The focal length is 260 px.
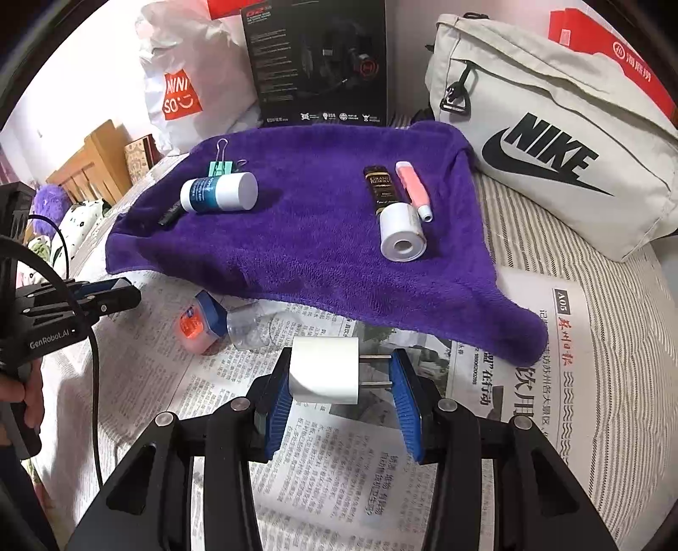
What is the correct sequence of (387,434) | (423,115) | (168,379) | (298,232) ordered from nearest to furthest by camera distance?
(387,434)
(168,379)
(298,232)
(423,115)

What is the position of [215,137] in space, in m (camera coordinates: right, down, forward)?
(-0.183, -0.214, 0.293)

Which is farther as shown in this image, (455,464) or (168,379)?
(168,379)

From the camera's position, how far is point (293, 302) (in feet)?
0.549

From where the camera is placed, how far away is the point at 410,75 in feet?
1.021

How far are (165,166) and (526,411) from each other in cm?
58.2

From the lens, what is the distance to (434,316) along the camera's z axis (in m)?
0.135

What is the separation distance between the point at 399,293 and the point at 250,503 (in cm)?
11.2

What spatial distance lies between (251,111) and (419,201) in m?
0.353

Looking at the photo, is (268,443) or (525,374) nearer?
(268,443)

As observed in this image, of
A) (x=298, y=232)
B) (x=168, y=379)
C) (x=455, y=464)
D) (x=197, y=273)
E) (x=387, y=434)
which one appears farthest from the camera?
(x=298, y=232)

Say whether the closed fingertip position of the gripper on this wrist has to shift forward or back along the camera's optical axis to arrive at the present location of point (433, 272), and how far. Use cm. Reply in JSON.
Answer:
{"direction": "forward", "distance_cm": 4.0}

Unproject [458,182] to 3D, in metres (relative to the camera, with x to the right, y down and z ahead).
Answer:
(0.096, -0.089, 0.192)

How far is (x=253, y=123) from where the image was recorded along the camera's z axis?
36.7cm

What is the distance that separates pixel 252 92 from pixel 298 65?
0.334ft

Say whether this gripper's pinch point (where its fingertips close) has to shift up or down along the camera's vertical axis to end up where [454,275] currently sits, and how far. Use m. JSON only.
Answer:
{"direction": "up", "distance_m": 0.044}

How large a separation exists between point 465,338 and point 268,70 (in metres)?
0.430

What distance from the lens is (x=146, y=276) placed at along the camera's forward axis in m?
0.200

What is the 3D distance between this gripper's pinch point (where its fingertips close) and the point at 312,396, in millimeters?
32

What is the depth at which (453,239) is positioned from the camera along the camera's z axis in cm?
17.4

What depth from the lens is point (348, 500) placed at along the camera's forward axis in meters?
0.098

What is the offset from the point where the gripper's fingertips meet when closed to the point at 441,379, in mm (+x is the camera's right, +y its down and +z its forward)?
(54, 15, 5)

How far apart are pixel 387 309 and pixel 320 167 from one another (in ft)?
0.632

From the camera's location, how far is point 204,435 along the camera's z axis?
0.214 ft

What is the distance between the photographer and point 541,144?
6.55 inches

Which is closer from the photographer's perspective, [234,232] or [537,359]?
[537,359]

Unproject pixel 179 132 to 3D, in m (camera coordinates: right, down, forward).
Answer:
(-0.282, -0.267, 0.320)
